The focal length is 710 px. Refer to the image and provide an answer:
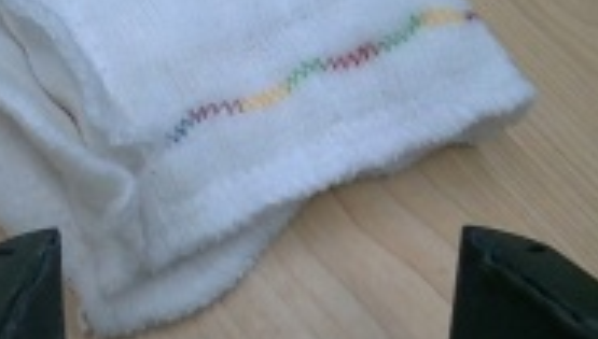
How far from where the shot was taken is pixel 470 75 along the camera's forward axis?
18.4 centimetres

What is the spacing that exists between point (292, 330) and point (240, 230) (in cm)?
2.6

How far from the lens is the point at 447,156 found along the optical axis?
0.669 feet

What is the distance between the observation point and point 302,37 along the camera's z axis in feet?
0.583

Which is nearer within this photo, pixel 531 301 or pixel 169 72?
pixel 531 301

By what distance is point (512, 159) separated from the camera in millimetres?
210

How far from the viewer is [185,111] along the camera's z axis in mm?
162

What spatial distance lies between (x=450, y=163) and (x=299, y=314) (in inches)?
2.64

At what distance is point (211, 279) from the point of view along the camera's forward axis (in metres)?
0.159

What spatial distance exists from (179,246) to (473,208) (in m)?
0.084

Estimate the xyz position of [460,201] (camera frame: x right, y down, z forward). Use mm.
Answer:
(42, 9, 196)

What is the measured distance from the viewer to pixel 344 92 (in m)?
0.175

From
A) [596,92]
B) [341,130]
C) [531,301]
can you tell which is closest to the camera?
[531,301]

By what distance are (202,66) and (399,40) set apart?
0.050 metres

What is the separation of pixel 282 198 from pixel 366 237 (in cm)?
3.0

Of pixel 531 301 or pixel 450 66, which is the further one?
pixel 450 66

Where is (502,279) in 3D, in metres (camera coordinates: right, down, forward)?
(0.025, 0.014, 0.091)

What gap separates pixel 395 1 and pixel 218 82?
0.169 feet

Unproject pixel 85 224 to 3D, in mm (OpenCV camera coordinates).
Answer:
(-45, 11, 143)

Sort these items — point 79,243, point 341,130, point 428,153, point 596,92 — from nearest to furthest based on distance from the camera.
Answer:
point 79,243 → point 341,130 → point 428,153 → point 596,92

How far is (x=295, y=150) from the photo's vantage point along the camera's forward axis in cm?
16.7

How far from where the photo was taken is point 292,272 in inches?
6.66

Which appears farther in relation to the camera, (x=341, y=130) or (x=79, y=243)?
(x=341, y=130)
